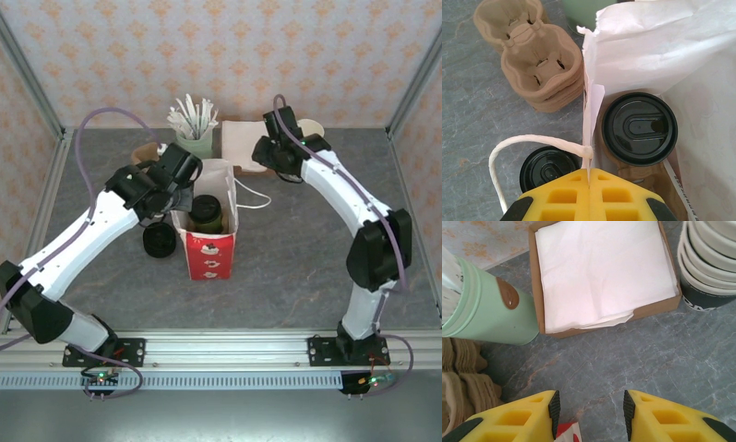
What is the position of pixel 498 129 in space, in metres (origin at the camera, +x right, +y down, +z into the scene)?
(-0.170, 0.037, 0.347)

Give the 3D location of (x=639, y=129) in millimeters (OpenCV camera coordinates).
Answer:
(59, 21, 202)

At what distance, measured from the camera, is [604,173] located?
0.273ft

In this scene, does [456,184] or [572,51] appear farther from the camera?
[456,184]

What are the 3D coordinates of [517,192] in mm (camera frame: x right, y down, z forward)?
(-125, 146, 324)

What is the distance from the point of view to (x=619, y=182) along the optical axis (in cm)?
7.4

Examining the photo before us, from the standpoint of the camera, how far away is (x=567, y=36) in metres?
0.254

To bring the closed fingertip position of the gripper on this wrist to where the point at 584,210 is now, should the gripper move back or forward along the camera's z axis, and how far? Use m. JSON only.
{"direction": "back", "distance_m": 0.037}

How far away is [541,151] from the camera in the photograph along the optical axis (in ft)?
0.893

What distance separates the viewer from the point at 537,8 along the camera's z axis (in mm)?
279

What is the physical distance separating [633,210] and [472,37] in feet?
1.529

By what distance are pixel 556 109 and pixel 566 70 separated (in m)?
0.064

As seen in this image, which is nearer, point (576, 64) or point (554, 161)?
point (576, 64)

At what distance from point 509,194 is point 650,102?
0.292 meters

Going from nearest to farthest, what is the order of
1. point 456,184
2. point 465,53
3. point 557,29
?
point 557,29
point 456,184
point 465,53

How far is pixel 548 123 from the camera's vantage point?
13.57 inches

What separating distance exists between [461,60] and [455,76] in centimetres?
3.5

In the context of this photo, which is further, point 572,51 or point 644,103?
point 572,51

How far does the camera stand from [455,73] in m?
0.376

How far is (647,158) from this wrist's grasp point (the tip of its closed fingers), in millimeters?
123

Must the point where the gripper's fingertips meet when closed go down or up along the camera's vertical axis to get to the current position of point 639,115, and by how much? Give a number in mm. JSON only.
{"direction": "up", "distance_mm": 29}

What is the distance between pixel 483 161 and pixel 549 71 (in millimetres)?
214

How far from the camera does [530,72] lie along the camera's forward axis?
0.288 m

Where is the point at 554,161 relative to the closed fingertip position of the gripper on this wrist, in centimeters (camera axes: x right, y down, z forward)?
(-5.3, 4.5, 19.3)

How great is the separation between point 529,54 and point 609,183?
0.831ft

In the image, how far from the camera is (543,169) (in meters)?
0.284

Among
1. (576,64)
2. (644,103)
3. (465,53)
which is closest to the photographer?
(644,103)
